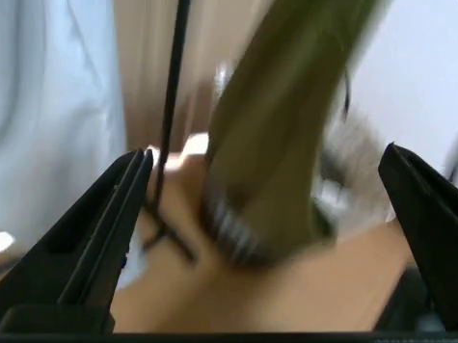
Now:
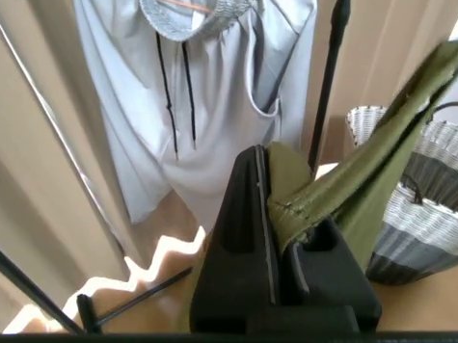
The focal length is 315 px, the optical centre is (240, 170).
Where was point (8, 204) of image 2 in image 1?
out of view
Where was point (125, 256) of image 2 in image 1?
out of view
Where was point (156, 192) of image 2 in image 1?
out of view
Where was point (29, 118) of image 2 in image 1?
out of view
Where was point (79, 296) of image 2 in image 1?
out of view
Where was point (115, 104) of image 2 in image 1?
out of view
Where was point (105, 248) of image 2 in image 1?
out of view
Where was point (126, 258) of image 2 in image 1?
out of view
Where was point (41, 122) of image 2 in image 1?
out of view
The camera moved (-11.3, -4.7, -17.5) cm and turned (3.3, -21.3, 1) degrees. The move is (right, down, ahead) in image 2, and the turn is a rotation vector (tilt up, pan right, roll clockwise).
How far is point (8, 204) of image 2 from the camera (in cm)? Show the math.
In image 1: out of view, so can't triangulate
Depth ~ 64.3 cm
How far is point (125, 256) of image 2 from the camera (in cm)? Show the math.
In image 1: out of view, so can't triangulate
Depth ~ 96.6 cm
